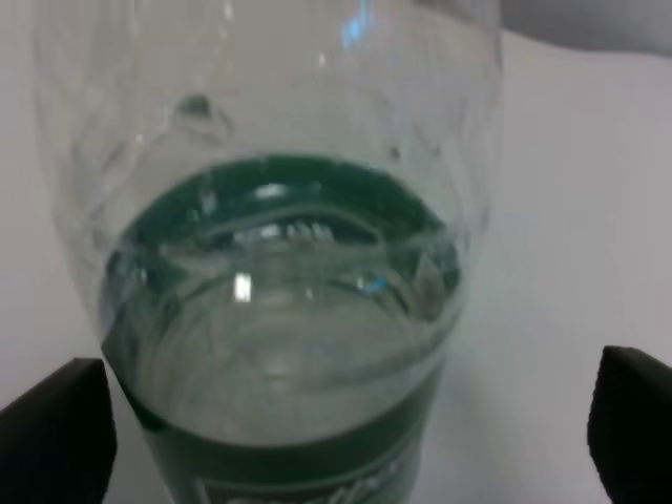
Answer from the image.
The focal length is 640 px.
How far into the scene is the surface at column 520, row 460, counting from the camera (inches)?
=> 5.3in
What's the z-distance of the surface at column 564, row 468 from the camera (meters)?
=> 0.135m
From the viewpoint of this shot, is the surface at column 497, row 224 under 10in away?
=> yes
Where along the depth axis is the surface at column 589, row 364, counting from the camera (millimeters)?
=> 153mm
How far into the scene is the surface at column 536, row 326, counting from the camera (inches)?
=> 6.3in
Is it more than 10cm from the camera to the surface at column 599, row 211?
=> yes
